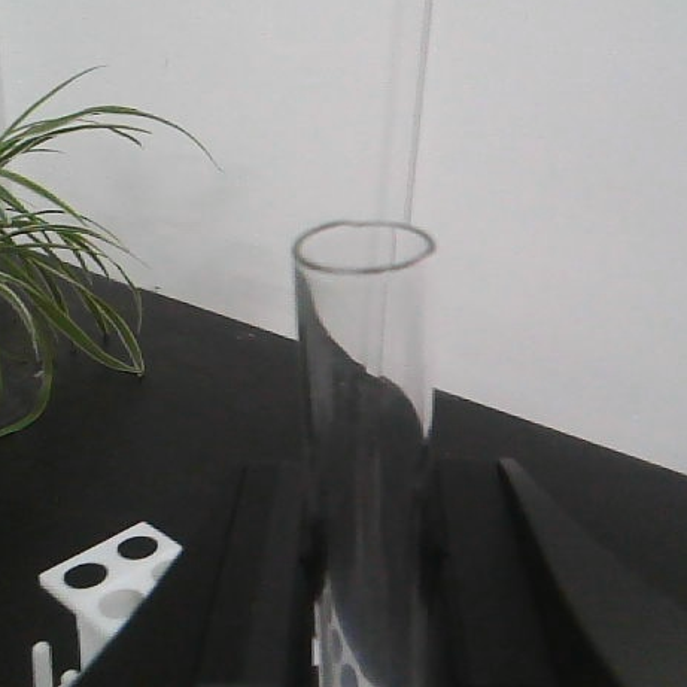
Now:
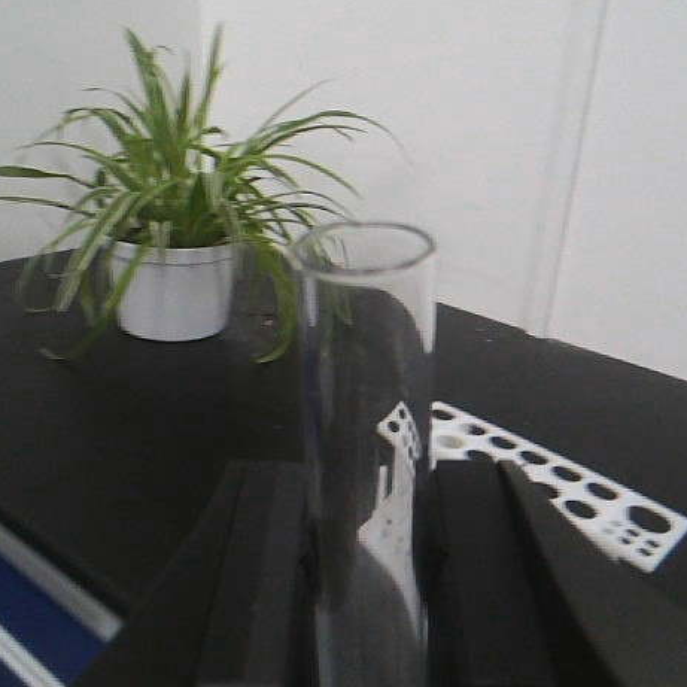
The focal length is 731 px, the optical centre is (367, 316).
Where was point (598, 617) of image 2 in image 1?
on the gripper
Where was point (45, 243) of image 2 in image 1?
out of view
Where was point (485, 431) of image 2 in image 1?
hidden
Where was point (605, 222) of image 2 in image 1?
[450, 238]
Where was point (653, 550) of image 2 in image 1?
out of view
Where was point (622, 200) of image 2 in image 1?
[467, 211]
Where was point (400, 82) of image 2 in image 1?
[212, 69]
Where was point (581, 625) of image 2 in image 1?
on the gripper
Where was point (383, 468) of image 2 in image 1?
moved
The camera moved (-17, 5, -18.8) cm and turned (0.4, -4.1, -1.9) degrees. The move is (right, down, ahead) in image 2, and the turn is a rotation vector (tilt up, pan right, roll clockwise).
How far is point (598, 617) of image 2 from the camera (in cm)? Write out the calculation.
In image 1: it moves with the camera, so can't triangulate
Depth ≈ 7.4 cm
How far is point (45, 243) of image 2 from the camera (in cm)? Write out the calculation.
In image 1: out of view, so can't triangulate
Depth ≈ 122.3 cm
